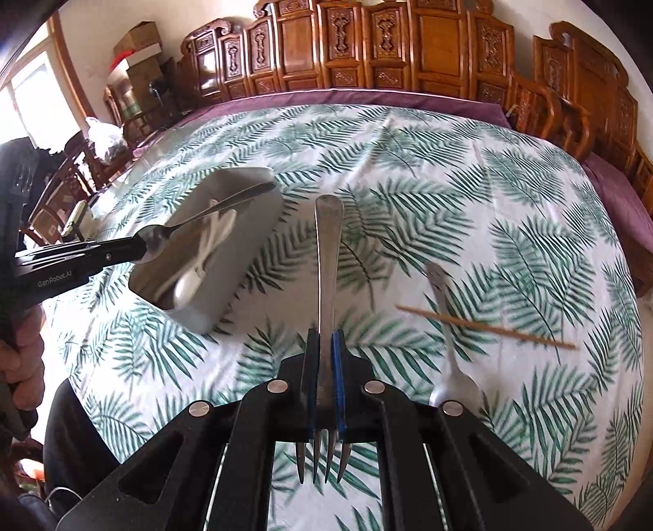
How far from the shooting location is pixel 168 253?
0.279m

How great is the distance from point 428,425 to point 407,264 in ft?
0.625

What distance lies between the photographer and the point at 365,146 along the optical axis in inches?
15.02

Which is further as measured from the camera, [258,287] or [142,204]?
[142,204]

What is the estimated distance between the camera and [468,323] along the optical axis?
0.197m

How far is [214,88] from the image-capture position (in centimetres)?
120.2

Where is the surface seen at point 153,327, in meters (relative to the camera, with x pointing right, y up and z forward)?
(-0.205, -0.062, 0.246)

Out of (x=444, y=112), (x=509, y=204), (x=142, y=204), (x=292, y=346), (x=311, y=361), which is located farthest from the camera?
(x=444, y=112)

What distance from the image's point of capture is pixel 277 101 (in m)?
0.957

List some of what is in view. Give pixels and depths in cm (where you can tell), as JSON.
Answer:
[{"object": "metal fork", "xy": [329, 253], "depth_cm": 15.2}, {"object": "palm-leaf tablecloth", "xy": [408, 172], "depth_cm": 32.6}, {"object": "wooden chopstick", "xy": [486, 327], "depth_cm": 19.1}, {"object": "spoon", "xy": [212, 213]}, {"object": "tray", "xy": [229, 282], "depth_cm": 24.1}]

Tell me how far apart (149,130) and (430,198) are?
6.064ft

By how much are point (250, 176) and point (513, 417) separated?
395 mm

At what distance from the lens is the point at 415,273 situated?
23.4 cm

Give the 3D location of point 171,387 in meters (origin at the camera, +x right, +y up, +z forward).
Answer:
(-0.156, -0.113, 0.203)

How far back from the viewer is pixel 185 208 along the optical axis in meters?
0.289

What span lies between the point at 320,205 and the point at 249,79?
1.505 metres

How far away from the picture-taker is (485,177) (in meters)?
0.303

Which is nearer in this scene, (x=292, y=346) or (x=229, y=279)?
(x=292, y=346)
